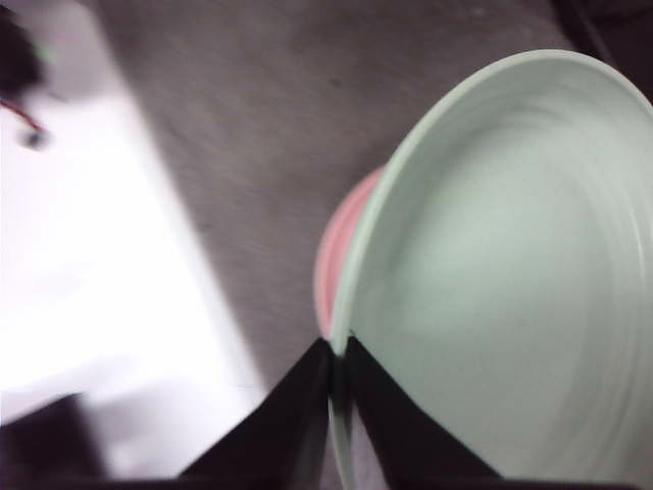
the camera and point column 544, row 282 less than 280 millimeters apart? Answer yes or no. Yes
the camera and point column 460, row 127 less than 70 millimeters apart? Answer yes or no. No
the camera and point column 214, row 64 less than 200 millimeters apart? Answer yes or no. No
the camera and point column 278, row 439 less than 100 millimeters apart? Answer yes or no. Yes
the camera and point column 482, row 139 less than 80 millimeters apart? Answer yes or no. No
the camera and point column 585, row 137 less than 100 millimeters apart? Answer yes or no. No
